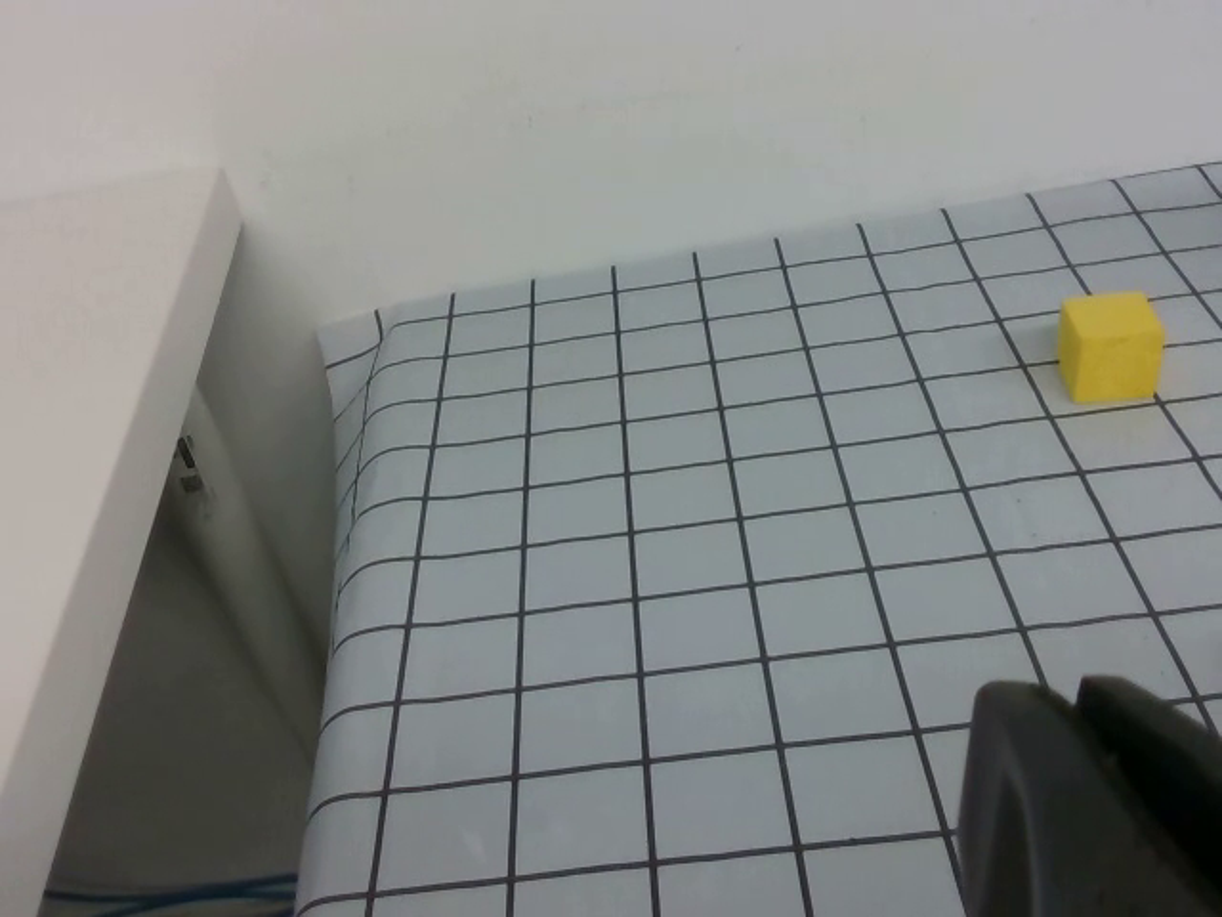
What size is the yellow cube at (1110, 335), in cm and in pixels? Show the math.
True span ≈ 5.1 cm
Edges: (1107, 295), (1115, 398)
Span in the image = √((1115 - 1107)² + (398 - 295)²) = 103 px
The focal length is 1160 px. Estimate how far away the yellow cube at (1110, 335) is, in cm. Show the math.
Distance from the camera = focal length · true span / span in the image = 1160 · 5.1 / 103 = 57.4 cm
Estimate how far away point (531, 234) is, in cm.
73.3
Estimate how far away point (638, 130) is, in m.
0.695
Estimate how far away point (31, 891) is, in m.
0.385
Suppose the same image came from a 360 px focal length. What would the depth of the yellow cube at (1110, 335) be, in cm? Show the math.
Distance from the camera = focal length · true span / span in the image = 360 · 5.1 / 103 = 17.8 cm
